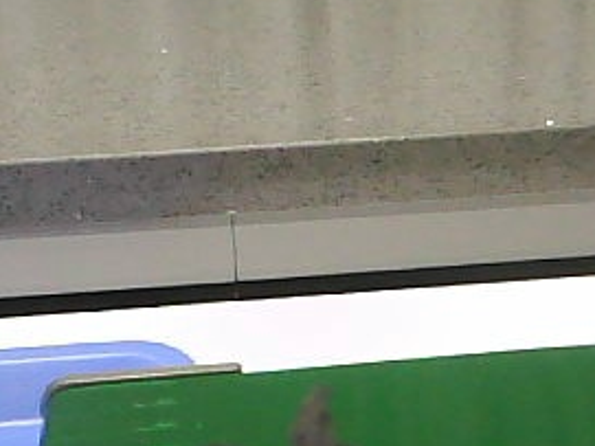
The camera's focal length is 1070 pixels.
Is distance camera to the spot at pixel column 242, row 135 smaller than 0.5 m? no
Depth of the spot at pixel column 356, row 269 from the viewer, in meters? 0.633
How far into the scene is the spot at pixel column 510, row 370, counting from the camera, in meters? 0.427
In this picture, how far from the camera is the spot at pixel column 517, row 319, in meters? 0.599
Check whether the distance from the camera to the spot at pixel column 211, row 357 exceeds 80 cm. no
